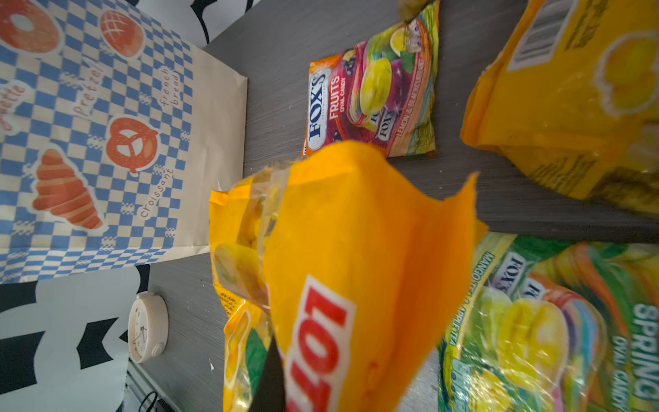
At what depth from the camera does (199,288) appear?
0.43 meters

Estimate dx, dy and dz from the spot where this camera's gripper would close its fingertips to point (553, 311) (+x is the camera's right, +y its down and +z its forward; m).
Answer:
(0.145, 0.008, 0.045)

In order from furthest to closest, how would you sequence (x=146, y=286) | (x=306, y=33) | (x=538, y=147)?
(x=146, y=286)
(x=306, y=33)
(x=538, y=147)

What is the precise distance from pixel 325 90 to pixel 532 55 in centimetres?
17.7

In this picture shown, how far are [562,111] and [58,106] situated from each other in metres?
0.39

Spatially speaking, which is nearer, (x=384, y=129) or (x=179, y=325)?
(x=384, y=129)

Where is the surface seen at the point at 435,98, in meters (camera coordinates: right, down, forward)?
(0.114, -0.097, 0.219)

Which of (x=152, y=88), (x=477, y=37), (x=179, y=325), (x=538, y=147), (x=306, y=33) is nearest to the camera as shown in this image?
(x=538, y=147)

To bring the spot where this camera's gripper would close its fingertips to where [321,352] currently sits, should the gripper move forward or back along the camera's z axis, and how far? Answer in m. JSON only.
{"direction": "back", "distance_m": 0.037}

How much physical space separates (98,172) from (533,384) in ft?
1.28

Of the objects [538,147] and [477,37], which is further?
[477,37]

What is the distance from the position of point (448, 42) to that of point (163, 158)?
13.13 inches

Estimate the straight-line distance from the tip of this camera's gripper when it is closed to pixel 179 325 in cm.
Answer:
49.1

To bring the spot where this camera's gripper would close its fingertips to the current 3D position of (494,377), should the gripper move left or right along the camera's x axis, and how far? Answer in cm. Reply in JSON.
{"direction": "right", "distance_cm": 11.8}

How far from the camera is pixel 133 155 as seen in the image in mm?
260

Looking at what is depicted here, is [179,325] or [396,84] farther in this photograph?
[179,325]

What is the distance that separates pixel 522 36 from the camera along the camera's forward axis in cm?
14.8

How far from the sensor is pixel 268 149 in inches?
14.01

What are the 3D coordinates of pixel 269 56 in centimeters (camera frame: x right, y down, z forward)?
(-7.6, -23.4, 38.1)

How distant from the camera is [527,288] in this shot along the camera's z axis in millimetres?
147

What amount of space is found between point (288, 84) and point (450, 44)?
0.21m

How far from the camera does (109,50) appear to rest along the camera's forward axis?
0.24 meters

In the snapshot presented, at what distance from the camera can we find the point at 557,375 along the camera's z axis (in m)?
0.13

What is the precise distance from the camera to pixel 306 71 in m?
0.33

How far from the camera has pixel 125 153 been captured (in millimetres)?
254

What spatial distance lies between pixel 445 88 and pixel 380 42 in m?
0.08

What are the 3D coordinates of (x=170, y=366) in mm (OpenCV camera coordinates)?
(-295, 303, 469)
